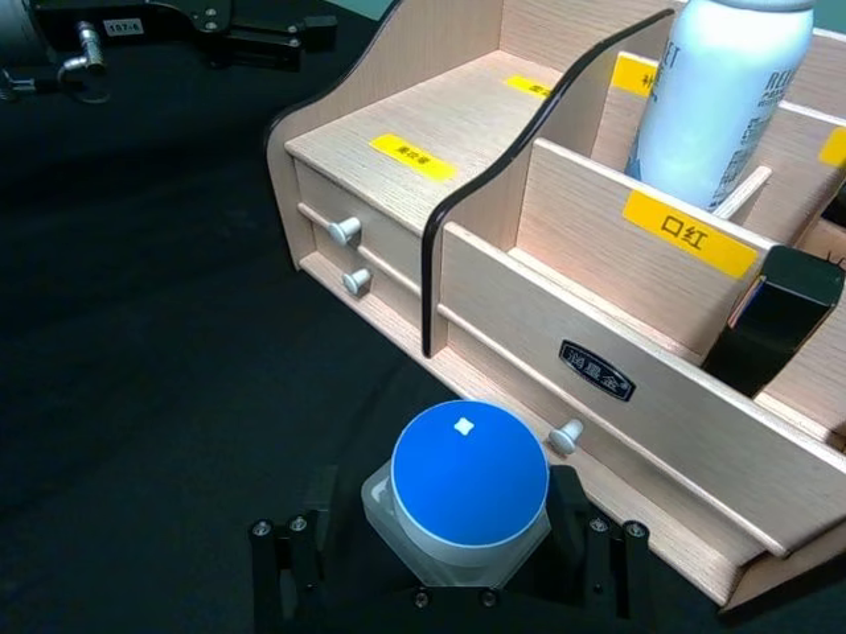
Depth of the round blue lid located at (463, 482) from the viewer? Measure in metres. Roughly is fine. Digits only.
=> 0.17
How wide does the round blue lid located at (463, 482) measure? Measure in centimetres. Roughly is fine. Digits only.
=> 5
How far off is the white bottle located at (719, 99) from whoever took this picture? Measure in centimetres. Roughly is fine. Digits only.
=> 18
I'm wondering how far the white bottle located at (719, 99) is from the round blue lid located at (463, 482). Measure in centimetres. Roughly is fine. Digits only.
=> 16
